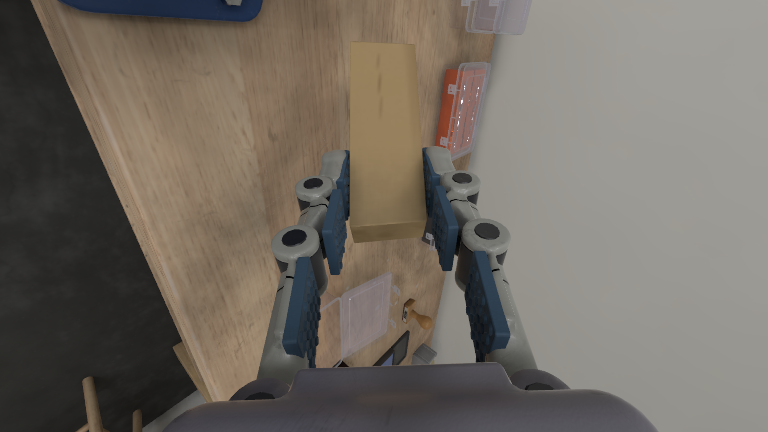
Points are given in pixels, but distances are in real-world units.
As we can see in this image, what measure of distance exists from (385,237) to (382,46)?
100 mm

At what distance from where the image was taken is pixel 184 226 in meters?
0.273

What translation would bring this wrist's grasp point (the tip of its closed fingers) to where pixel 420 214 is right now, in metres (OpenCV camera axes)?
(0.015, 0.012, -0.005)

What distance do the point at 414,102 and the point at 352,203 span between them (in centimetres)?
6.0

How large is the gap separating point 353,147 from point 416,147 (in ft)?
0.097

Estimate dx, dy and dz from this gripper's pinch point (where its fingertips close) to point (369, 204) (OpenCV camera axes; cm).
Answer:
(-0.8, 0.7, -0.4)

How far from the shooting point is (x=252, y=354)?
401 millimetres

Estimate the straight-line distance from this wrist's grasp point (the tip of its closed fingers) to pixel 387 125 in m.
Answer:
0.032

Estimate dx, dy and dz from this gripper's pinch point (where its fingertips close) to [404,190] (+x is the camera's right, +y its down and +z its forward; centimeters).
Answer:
(0.8, 0.1, -0.2)

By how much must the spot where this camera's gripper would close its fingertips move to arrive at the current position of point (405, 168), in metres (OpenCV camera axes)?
(0.008, -0.009, 0.001)

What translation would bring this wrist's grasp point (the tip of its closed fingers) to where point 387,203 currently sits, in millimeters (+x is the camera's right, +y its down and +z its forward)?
(0, 7, -4)

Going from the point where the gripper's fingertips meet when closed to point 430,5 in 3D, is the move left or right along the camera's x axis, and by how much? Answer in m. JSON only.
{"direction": "right", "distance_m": 0.061}

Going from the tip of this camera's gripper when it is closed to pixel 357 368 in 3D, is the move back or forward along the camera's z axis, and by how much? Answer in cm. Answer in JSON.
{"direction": "back", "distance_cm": 8.4}

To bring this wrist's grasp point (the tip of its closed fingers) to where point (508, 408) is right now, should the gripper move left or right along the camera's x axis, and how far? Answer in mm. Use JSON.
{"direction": "right", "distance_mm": 17}

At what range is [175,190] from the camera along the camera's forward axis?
0.842ft

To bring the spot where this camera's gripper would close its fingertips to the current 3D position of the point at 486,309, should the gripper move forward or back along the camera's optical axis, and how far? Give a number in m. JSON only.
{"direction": "back", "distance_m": 0.062}

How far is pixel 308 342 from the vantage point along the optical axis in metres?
0.082

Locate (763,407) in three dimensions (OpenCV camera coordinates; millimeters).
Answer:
(657, 332, 530)

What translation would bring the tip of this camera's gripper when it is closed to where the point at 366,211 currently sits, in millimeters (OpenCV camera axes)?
(-9, 11, -5)

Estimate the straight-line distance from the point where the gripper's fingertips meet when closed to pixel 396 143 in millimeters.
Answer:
23
